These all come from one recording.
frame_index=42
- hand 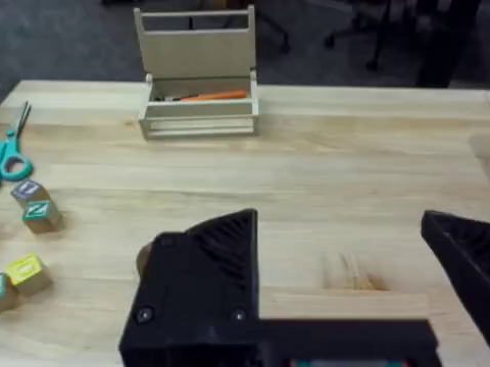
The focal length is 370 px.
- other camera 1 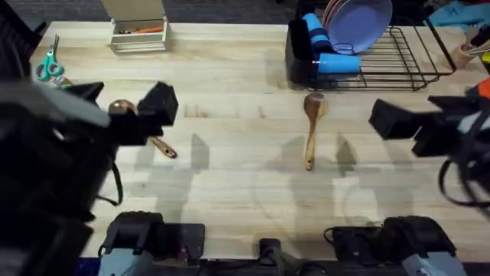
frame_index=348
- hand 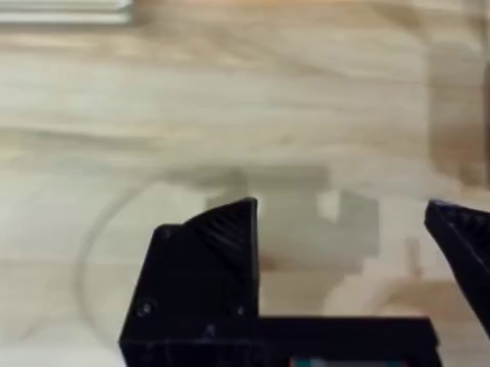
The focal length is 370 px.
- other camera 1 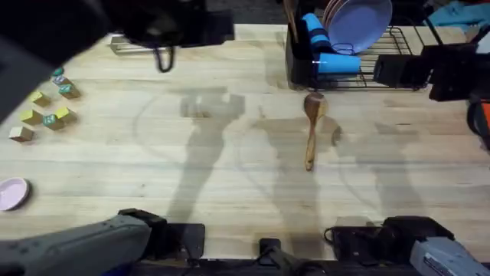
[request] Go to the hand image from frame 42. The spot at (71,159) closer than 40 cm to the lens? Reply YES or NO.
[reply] NO
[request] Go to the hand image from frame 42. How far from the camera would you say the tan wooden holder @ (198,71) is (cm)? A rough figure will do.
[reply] 63 cm
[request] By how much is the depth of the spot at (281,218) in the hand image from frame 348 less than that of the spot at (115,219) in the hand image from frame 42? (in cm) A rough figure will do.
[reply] 9 cm
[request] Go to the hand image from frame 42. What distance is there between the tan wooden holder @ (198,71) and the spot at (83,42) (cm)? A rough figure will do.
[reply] 250 cm
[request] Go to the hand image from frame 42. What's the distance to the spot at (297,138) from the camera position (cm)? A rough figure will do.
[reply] 59 cm
